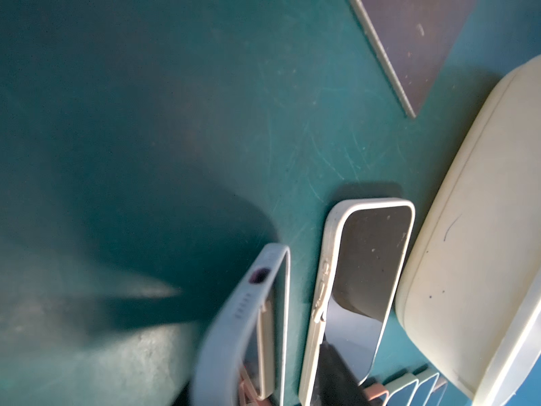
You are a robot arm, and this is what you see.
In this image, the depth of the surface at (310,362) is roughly 141 mm.
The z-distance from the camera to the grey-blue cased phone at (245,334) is 65 mm.
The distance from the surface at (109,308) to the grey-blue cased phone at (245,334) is 55 mm.
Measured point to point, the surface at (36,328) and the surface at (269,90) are 113 mm apart.
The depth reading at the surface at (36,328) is 73 mm.
